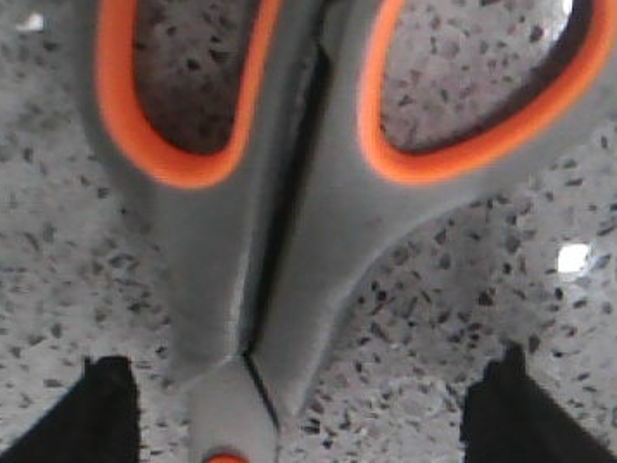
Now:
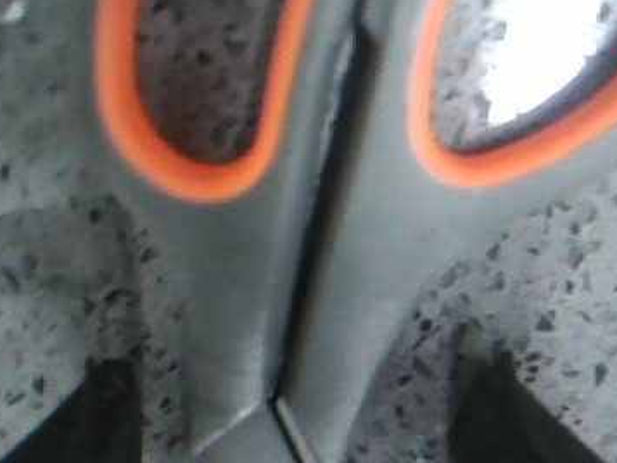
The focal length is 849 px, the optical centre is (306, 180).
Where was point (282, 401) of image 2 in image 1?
[254, 355]
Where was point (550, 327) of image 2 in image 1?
[489, 302]
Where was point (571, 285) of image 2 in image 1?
[508, 267]
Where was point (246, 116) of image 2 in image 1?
[227, 115]
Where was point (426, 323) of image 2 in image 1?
[382, 294]
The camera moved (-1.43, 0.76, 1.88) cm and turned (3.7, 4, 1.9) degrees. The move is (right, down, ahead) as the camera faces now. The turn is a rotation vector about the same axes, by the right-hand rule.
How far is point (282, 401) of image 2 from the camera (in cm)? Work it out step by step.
Same point in image 1: (254, 355)
Lens distortion: small
Corrected for the turn = (254, 355) rotated by (-3.7, -4, -1.9) degrees = (200, 417)
Parallax in x = 200 - 282 = -82 px
Pixels from centre = 200 - 306 = -106 px
Depth = (focal length * move right - pixels from centre * move ahead) / parallax = (849 * (-1.43) - (-106) * 1.88) / (-82) = (-1214.07 - (-199.28)) / (-82) = -1014.79 / (-82) = 12.4 cm
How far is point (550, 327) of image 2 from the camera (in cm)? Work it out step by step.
Same point in image 1: (489, 302)
Lens distortion: small
Corrected for the turn = (489, 302) rotated by (-3.7, -4, -1.9) degrees = (434, 351)
Parallax in x = 434 - 550 = -116 px
Pixels from centre = 434 - 306 = 128 px
Depth = (focal length * move right - pixels from centre * move ahead) / parallax = (849 * (-1.43) - 128 * 1.88) / (-116) = (-1214.07 - 240.64) / (-116) = -1454.71 / (-116) = 12.5 cm
